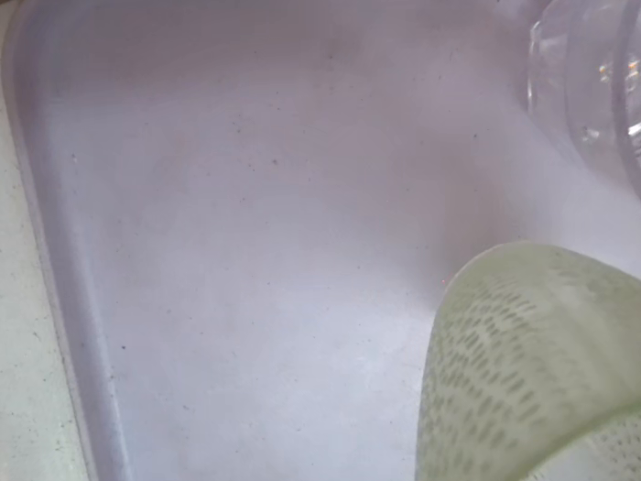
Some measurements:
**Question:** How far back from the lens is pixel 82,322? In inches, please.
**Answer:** It's about 8.9 inches away.

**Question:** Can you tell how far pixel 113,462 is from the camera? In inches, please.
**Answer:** Roughly 9.3 inches from the viewpoint.

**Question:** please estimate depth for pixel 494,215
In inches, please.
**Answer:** 8.5 inches or so.

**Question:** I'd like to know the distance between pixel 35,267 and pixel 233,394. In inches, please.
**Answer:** Straight line: 3.1 inches.

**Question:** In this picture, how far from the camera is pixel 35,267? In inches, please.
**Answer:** I'd say 8.8 inches.

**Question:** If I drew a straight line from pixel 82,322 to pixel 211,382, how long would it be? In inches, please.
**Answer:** Roughly 1.9 inches.

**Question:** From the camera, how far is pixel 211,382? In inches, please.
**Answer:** Somewhere near 9.1 inches.

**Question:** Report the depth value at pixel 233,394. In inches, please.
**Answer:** Its depth is about 9.1 inches.

